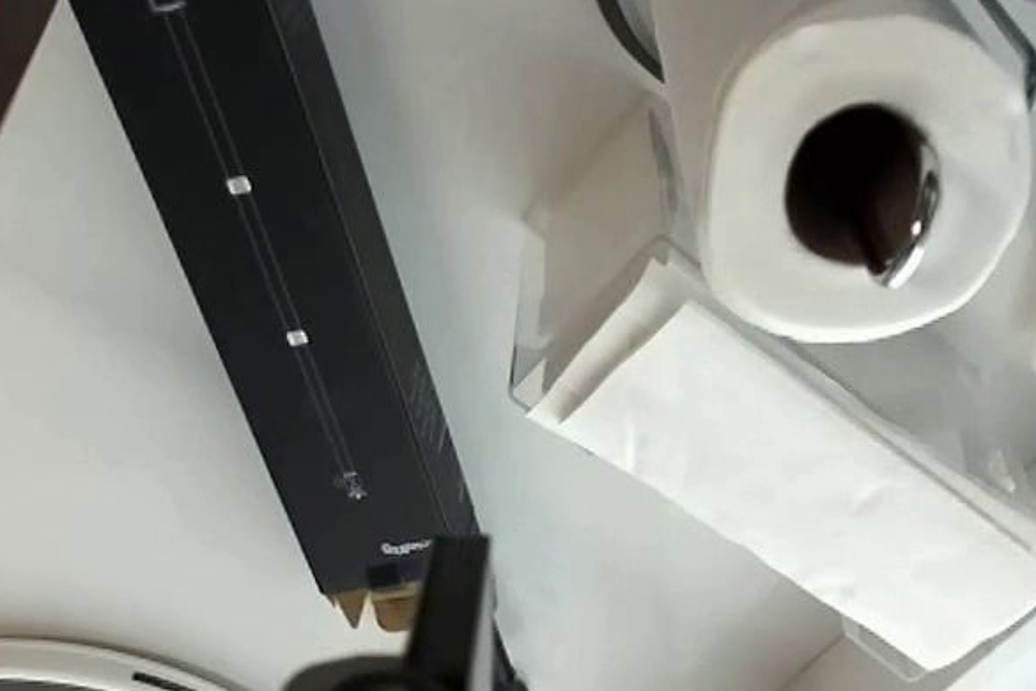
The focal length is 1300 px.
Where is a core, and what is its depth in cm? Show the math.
Location: (847, 185)
Edge pixels: (827, 261), (901, 113)
Span in the image = √((901 - 827)² + (261 - 113)²) = 165 px
True span ≈ 4.2 cm
Depth = focal length × true span / span in the image = 1300 × 4.2 / 165 = 33.1 cm
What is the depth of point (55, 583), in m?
0.846
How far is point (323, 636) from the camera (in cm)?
87.1
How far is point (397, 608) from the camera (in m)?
0.842
